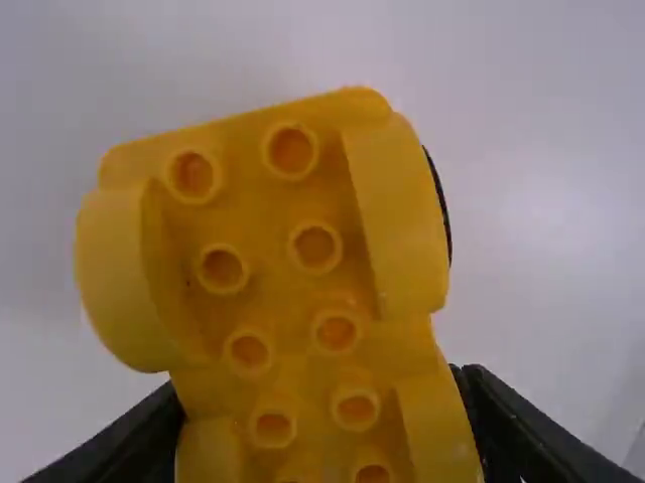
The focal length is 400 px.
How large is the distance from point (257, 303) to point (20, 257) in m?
0.115

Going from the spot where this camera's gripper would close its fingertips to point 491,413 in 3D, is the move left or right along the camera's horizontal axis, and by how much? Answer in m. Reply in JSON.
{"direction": "right", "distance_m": 0.031}

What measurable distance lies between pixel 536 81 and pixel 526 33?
1.8 cm

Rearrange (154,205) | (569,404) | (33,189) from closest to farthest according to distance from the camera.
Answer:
(154,205), (33,189), (569,404)

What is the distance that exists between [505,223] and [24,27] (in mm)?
181

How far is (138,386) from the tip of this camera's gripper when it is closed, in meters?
0.106

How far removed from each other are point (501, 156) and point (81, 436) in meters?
0.208

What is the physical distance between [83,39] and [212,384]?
11.1cm

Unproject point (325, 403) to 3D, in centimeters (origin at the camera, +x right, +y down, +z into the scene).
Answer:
(-0.1, 2.9, 7.2)

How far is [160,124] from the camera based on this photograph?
0.128m

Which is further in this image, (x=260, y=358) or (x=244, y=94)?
(x=244, y=94)

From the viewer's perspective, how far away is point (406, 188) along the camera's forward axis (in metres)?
0.058

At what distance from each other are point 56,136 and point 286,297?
0.348 ft

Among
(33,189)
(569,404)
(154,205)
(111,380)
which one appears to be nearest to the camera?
(154,205)

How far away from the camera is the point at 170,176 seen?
0.062 meters

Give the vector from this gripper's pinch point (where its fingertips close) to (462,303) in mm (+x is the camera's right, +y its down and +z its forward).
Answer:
(59, -8, 84)

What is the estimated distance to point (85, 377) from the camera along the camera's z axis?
154mm

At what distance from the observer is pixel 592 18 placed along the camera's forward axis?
0.145 m

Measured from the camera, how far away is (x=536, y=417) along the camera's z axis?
0.220 feet

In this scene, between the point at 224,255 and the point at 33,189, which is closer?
the point at 224,255

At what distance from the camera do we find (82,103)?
4.78 inches

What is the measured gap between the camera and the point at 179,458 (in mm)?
73

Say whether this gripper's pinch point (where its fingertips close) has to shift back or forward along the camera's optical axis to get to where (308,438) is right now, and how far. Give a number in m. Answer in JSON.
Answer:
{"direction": "back", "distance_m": 0.022}

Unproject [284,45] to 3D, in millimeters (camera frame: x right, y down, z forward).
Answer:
(-15, -65, 127)

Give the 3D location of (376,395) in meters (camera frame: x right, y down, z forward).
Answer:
(0.008, 0.027, 0.070)

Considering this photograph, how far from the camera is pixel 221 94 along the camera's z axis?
12.9cm

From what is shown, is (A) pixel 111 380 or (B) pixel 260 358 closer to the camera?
(B) pixel 260 358
